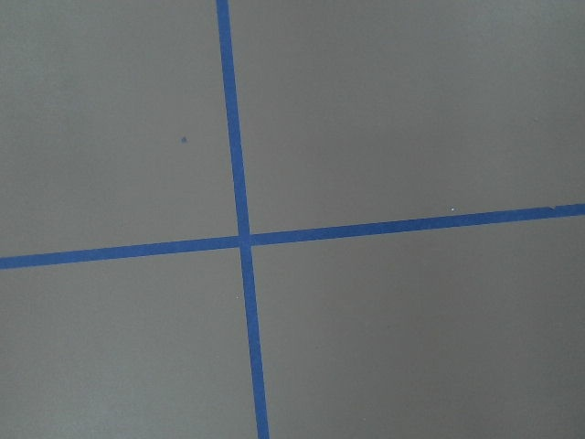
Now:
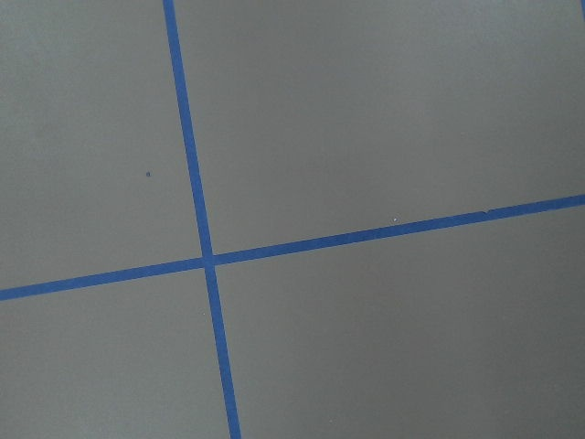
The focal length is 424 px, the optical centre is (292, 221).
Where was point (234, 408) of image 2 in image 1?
[262, 398]
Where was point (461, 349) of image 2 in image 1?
[510, 354]
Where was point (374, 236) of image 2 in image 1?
[428, 226]
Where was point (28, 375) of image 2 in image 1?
[44, 349]
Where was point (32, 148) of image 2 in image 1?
[56, 102]
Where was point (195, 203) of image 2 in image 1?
[233, 176]
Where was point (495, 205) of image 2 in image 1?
[564, 201]
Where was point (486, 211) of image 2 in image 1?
[553, 207]
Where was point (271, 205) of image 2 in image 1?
[318, 184]
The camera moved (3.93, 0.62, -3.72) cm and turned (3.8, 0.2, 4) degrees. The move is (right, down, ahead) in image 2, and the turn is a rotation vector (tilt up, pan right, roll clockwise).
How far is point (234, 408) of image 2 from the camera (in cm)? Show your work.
In image 1: (262, 398)
Lens distortion: small
Corrected for the turn = (262, 398) rotated by (-3.8, -0.2, -4) degrees = (273, 434)
Shift in x = 273 - 234 = 39 px
Pixels from centre = 273 - 292 = -19 px
Depth = (focal length × move right - pixels from centre × move ahead) / shift = (424 × 3.93 - (-19) × (-3.72)) / 39 = (1666.32 - 70.68) / 39 = 1595.64 / 39 = 40.9 cm
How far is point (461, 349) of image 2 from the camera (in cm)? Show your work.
In image 1: (510, 354)
Lens distortion: small
Corrected for the turn = (510, 354) rotated by (-3.8, -0.2, -4) degrees = (523, 369)
Shift in x = 523 - 461 = 62 px
Pixels from centre = 523 - 292 = 231 px
Depth = (focal length × move right - pixels from centre × move ahead) / shift = (424 × 3.93 - 231 × (-3.72)) / 62 = (1666.32 - (-859.32)) / 62 = 2525.64 / 62 = 40.7 cm
